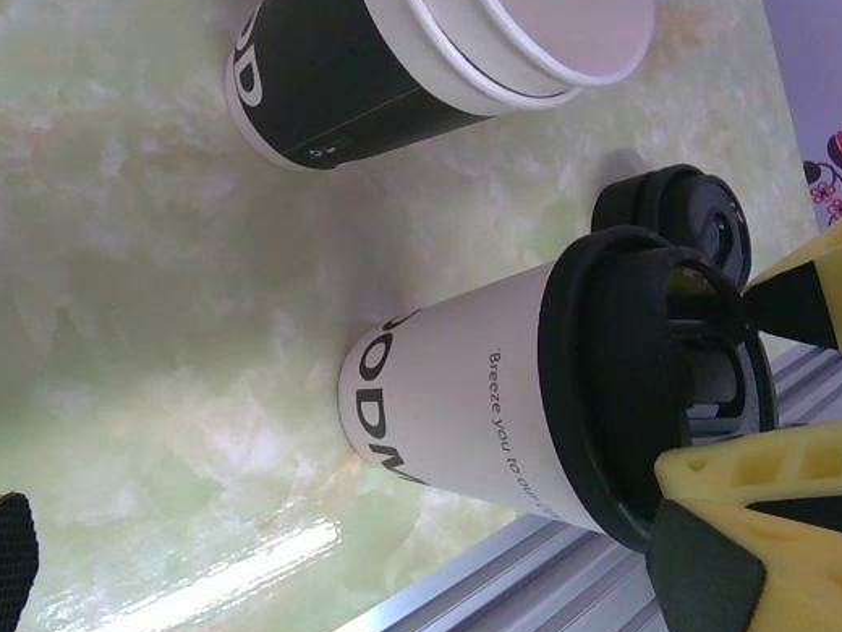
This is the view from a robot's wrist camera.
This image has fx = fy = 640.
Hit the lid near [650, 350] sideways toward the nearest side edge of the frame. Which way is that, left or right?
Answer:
right
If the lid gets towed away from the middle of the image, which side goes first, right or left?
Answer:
right
